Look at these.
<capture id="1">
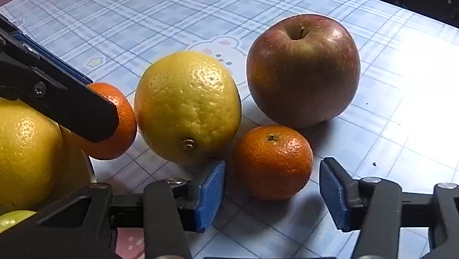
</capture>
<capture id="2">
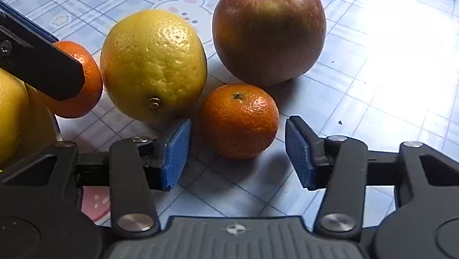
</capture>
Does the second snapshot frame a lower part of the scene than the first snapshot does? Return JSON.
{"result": "yes"}
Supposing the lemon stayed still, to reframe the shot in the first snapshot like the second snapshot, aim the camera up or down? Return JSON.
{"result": "down"}
